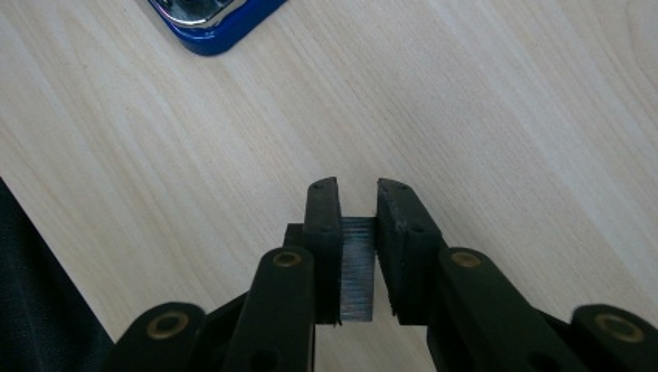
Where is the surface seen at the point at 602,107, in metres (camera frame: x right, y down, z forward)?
(0.105, -0.030, 0.129)

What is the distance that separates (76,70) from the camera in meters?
0.142

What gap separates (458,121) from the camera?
13.2 centimetres

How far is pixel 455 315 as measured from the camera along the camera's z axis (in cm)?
6.2

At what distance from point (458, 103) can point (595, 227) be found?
0.071m

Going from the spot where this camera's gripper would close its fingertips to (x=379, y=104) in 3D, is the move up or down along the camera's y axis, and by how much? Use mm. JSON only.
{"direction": "up", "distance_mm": 39}

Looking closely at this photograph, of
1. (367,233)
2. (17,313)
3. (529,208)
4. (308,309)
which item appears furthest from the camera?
(17,313)

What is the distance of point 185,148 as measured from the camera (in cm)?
14.0

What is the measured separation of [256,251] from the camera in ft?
0.452

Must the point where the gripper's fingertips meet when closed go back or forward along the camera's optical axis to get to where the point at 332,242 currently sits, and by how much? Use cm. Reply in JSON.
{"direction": "back", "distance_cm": 3.7}

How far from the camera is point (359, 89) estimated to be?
0.442 feet

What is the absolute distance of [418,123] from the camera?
0.133 m

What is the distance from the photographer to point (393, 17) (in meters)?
0.134

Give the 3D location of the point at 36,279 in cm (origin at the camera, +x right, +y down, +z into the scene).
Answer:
(-13.9, 4.5, 15.9)

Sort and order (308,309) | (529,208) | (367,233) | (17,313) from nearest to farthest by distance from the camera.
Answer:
(308,309) < (367,233) < (529,208) < (17,313)

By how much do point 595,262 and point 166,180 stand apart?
6.83 inches

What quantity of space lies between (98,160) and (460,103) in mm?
151

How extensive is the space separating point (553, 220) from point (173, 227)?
0.152m

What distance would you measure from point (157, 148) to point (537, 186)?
15.4 cm

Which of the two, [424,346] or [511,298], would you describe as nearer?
[511,298]

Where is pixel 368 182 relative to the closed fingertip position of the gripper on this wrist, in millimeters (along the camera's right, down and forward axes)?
(7, -8, 22)

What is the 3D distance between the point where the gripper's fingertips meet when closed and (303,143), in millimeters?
39

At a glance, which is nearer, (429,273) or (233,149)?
(429,273)

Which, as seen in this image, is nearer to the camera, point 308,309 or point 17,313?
point 308,309

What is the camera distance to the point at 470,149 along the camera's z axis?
13.2cm

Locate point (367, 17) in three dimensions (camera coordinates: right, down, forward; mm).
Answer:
(15, -67, 134)
